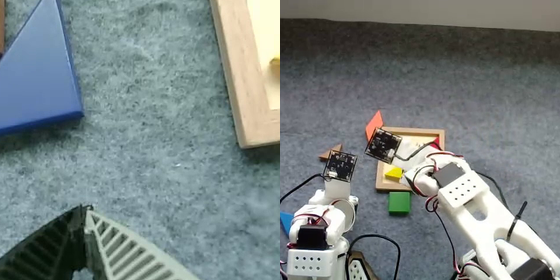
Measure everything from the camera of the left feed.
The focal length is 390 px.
Checking the blue triangle seen at 29,77 against the surface at 141,260, the one with less depth is the surface at 141,260.
The estimated depth of the surface at 38,108 from the camera is 5.1 inches.
The estimated distance from the surface at 104,175 to the blue triangle seen at 29,77 is 1.7 inches.
The z-distance from the camera to the surface at 139,91 is 5.5 inches.
In camera coordinates, the surface at 104,175 has a depth of 5.4 inches.
The surface at 53,107 lies at roughly 5.1 inches from the camera.
